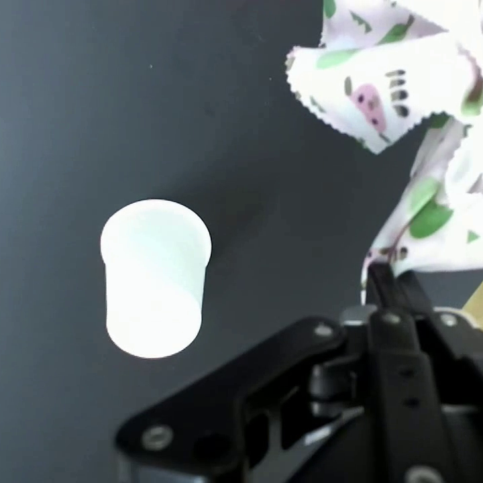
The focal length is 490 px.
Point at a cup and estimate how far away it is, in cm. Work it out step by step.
Pixel: (156, 240)
Edge pixels: (106, 278), (204, 278)
Size in pixels = 204 - 106 = 98 px
Actual size ≈ 7.0 cm
Depth = focal length × actual size / size in pixels = 490 × 7.0 / 98 = 35.0 cm
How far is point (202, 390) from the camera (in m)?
0.10
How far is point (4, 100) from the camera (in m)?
0.34
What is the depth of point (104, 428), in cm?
50.2
